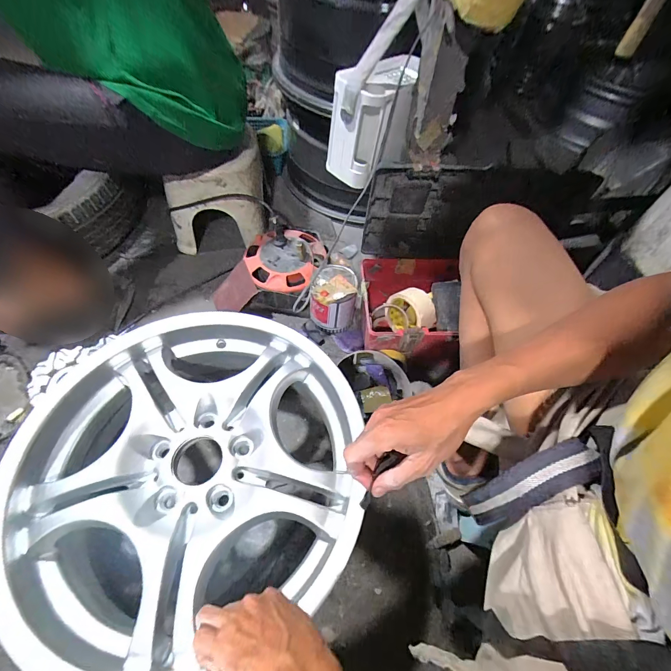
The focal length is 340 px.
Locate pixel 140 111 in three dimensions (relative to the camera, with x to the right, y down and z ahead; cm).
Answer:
(-31.4, -36.2, 55.1)

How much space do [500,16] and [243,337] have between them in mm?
554

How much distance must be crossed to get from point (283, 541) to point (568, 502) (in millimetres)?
439

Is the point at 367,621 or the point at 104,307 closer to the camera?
the point at 367,621

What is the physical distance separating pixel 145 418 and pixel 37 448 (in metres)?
0.139

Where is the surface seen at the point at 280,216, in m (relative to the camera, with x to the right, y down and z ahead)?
(-0.151, -0.329, 0.939)

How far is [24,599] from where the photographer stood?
0.367m

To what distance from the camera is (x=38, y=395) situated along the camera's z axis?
2.081 ft

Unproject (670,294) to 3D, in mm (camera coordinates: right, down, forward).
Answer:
(296, -36, 302)

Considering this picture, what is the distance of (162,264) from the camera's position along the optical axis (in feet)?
2.776

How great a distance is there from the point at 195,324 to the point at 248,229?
0.366m

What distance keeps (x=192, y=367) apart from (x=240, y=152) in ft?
1.464

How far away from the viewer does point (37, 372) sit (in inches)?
26.01

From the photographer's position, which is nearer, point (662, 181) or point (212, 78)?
point (212, 78)

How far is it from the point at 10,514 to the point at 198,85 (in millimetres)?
703

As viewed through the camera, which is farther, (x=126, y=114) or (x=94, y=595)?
(x=126, y=114)

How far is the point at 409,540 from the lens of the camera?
1.952 feet

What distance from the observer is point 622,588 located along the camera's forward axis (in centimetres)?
26.6

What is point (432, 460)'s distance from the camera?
0.342 m

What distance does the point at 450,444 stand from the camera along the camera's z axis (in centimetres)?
34.0

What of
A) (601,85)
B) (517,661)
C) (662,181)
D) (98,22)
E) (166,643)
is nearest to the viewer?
(517,661)

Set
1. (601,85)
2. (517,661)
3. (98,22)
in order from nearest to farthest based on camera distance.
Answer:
(517,661), (98,22), (601,85)

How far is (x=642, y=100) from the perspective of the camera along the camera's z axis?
28.71 inches
